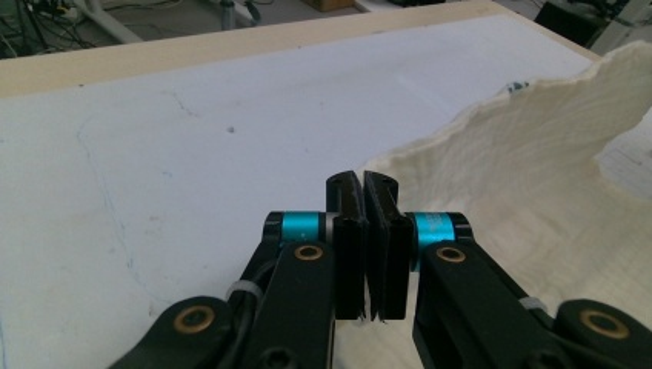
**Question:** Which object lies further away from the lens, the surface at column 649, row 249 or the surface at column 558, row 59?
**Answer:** surface at column 558, row 59

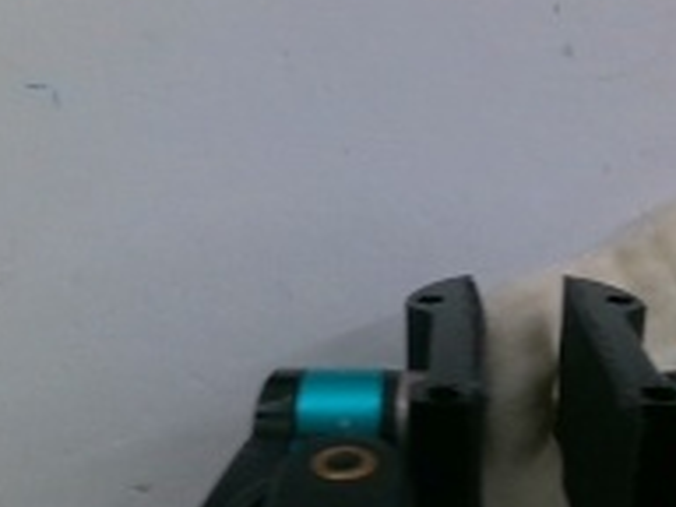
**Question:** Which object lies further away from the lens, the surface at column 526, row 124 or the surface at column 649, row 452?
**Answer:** surface at column 526, row 124

